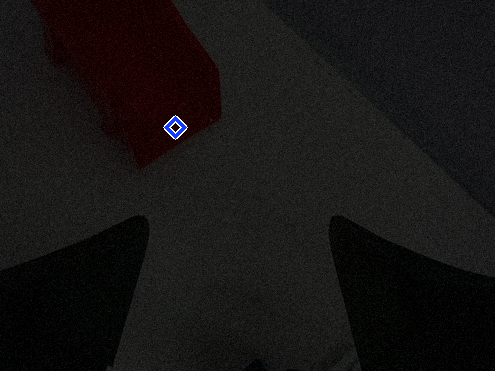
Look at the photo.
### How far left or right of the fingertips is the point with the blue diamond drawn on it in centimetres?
7.3 left

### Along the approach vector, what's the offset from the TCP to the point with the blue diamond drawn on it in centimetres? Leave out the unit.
18.2

